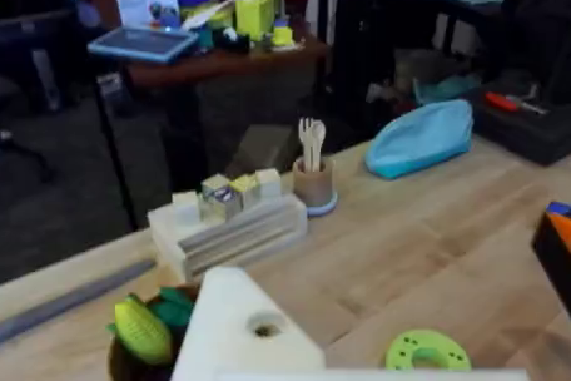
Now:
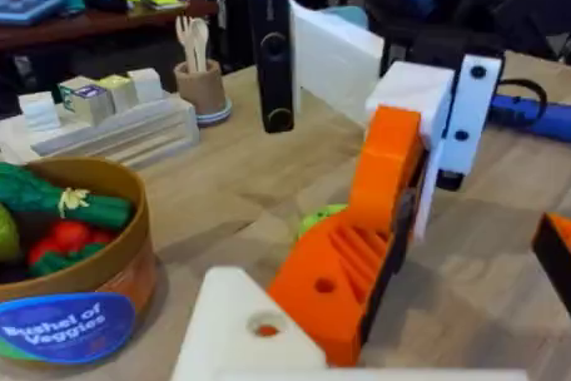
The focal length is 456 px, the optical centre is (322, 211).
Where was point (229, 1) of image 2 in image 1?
[340, 31]
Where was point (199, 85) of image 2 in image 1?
[312, 184]
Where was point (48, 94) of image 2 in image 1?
[194, 193]
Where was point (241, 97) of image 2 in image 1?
[347, 180]
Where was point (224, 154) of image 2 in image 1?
[328, 251]
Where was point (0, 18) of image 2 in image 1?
[145, 57]
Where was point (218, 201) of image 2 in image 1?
[319, 303]
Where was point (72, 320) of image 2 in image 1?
out of view
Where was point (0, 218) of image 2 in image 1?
[164, 337]
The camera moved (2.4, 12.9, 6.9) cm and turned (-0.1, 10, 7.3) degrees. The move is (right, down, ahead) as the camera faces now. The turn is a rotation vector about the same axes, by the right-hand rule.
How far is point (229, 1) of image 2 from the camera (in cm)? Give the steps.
Match in image 1: (340, 31)
Lens distortion: small
Without the rotation = (340, 31) rotated by (0.1, -10, -7.3) degrees = (237, 32)
Parallax in y = 32 - 1 = 31 px
Pixels from centre = 32 - 211 = -179 px
Depth = (focal length · move down - pixels from centre · move ahead) / parallax = (456 · 12.9 - (-179) · 6.9) / 31 = (5882.4 - (-1235.1)) / 31 = 7117.5 / 31 = 229.6 cm
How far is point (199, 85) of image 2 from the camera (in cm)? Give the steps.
Match in image 1: (312, 184)
Lens distortion: small
Without the rotation = (312, 184) rotated by (0.1, -10, -7.3) degrees = (228, 189)
Parallax in y = 189 - 85 = 104 px
Pixels from centre = 189 - 211 = -22 px
Depth = (focal length · move down - pixels from centre · move ahead) / parallax = (456 · 12.9 - (-22) · 6.9) / 104 = (5882.4 - (-151.8)) / 104 = 6034.2 / 104 = 58.0 cm
